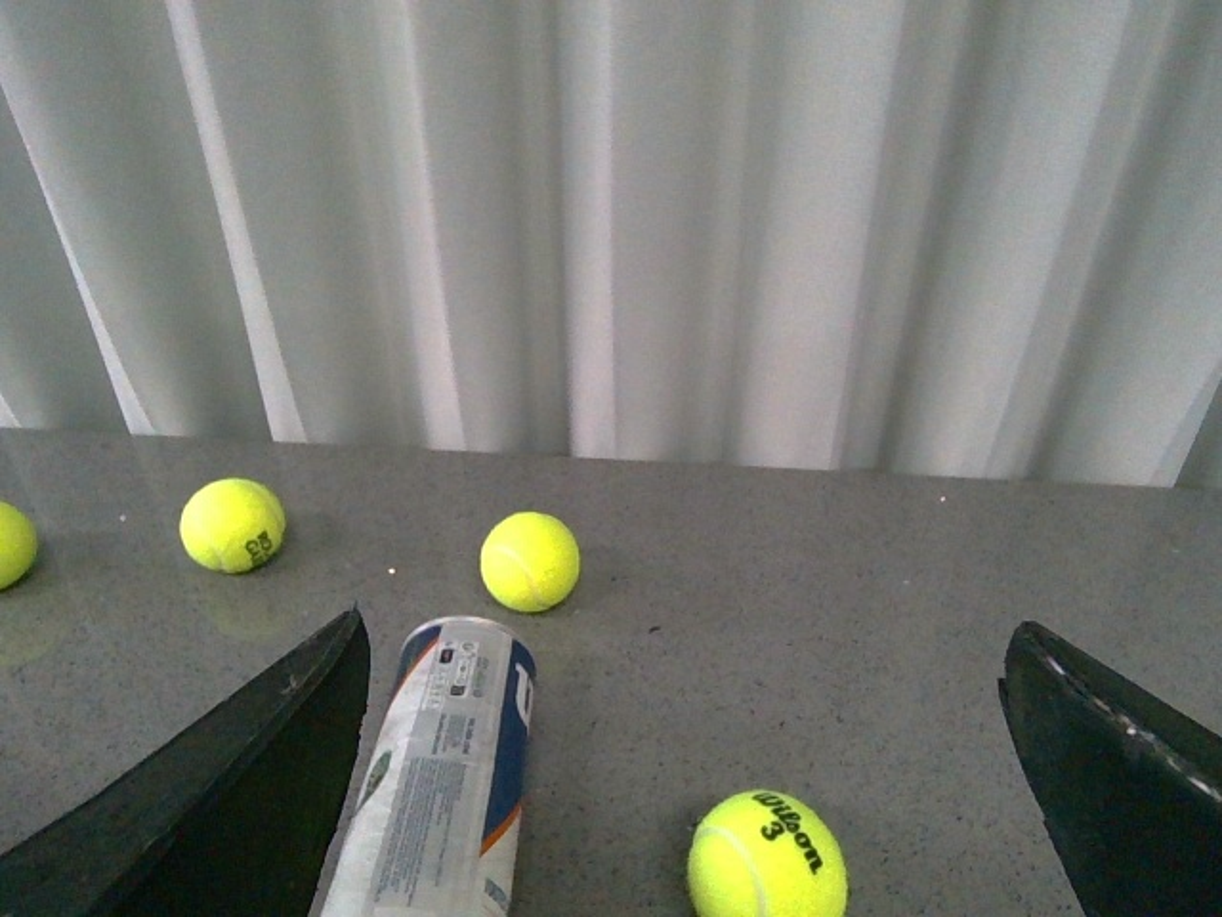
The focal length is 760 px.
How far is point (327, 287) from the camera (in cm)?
67.9
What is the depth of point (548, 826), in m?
0.389
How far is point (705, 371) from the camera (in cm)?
71.1
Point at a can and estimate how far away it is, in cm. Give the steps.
Position in the image: (443, 786)
Edges: (369, 762), (526, 784)
Apparent span = sqrt((526 - 369)^2 + (784 - 762)^2) = 159 px
True span ≈ 7.4 cm
Distance from the camera = focal length * true span / apparent span = 760 * 7.4 / 159 = 35.4 cm
